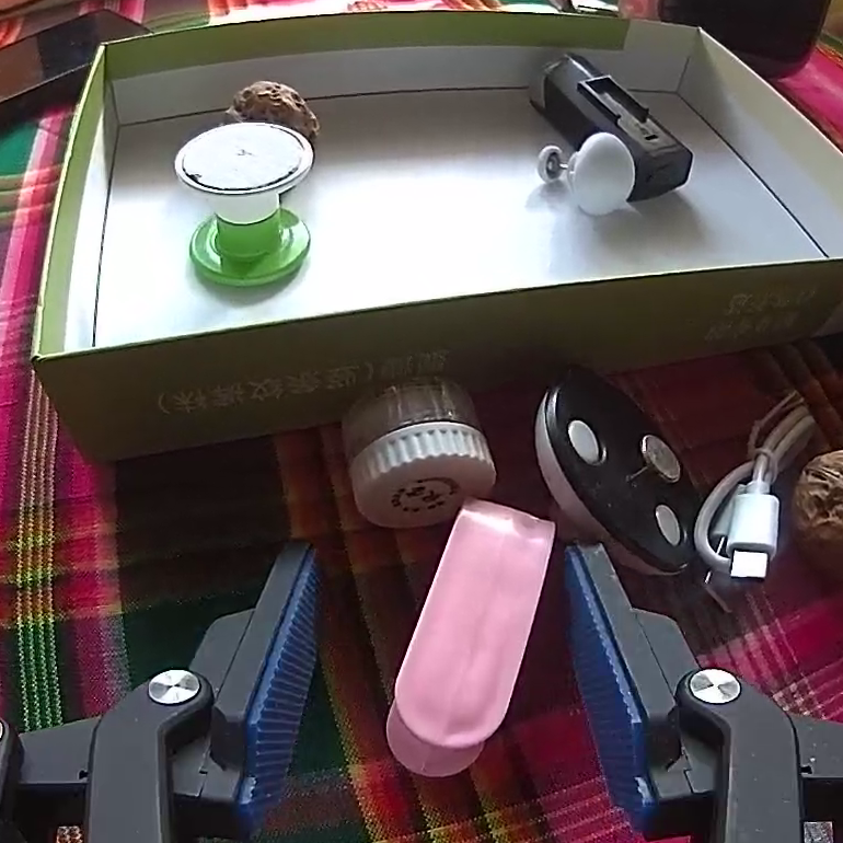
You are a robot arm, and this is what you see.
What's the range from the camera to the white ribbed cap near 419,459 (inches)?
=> 4.5 inches
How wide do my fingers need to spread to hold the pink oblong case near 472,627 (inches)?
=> 0.7 inches
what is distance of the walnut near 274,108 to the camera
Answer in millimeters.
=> 178 millimeters
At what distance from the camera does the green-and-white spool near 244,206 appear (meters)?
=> 0.153 meters
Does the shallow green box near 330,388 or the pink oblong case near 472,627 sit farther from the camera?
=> the shallow green box
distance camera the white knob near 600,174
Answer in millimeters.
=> 191 millimeters
